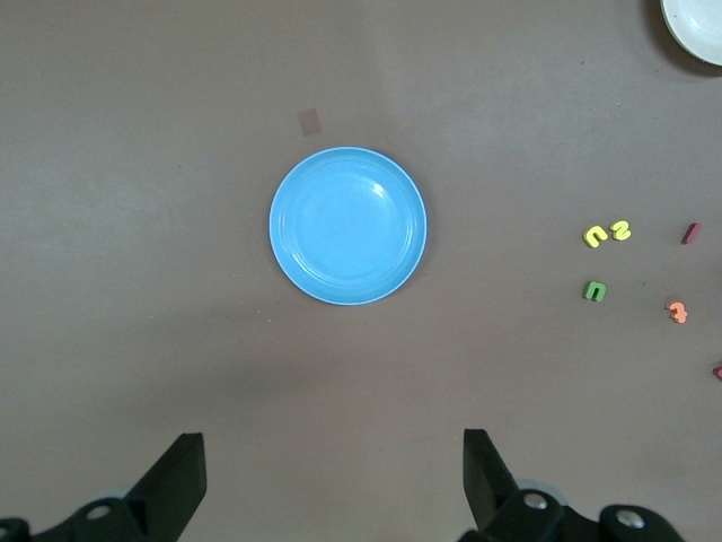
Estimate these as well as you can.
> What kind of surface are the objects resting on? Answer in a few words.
A plain, greyish-brown flat surface
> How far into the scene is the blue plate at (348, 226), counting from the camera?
It's about 56.4 cm away.
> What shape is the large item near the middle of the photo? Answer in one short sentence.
It is round.
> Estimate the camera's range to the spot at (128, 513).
The camera is 10.3 cm from the spot at (128, 513).
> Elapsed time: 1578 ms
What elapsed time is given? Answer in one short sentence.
The elapsed time is 1578 ms.
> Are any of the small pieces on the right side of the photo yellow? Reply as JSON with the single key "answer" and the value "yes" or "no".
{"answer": "yes"}
